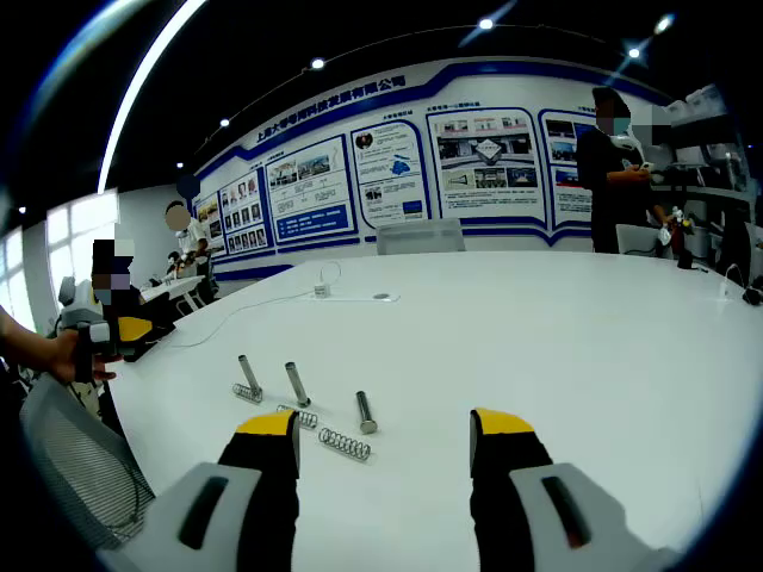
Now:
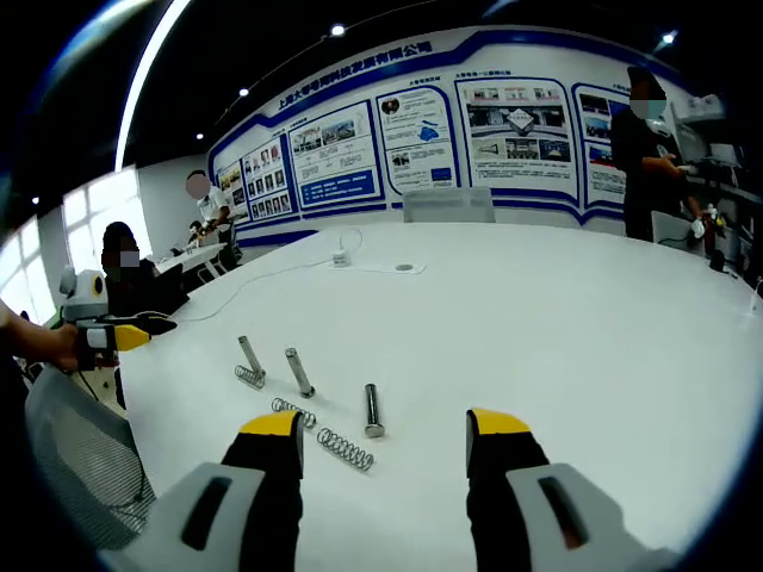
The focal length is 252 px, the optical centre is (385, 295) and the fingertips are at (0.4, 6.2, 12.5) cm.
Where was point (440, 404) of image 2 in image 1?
[431, 409]
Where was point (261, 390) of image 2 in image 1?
[260, 404]
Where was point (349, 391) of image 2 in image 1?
[342, 397]
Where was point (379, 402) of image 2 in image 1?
[370, 406]
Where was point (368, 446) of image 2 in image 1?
[365, 440]
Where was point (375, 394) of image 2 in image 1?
[366, 400]
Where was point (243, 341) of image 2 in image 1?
[243, 359]
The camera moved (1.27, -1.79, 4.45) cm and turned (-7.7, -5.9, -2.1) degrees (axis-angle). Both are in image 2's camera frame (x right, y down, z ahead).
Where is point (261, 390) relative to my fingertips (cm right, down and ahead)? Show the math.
Same point in image 1: (260, 404)
Lens distortion: too large to triangulate
Depth ≈ 25.8 cm
Right of the camera ≈ -14.8 cm
Down from the camera ≈ 11.3 cm
Offset = (right, down, depth) − fingertips = (-14.8, 11.3, 25.8) − (0.4, 6.2, 12.5) = (-15.2, 5.1, 13.3) cm
Between the fingers? no
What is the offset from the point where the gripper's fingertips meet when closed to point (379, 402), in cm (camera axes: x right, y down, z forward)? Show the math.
Same point in image 1: (370, 406)
Lens distortion: small
Without the rotation = (370, 406) rotated by (7.7, 5.9, 2.1) degrees = (393, 367)
Shift in y = 367 − 402 = -35 px
Pixels from centre = 367 − 295 = 72 px
Depth = (focal length × move down − pixels from centre × move ahead) / shift = (252 × (-1.79) − 72 × 4.45) / (-35) = (-451.08 − 320.4) / (-35) = -771.48 / (-35) = 22.0 cm
Right of the camera ≈ -0.6 cm
Down from the camera ≈ 10.0 cm
Offset = (right, down, depth) − fingertips = (-0.6, 10.0, 22.0) − (0.4, 6.2, 12.5) = (-1.0, 3.8, 9.5) cm
Between the fingers? no
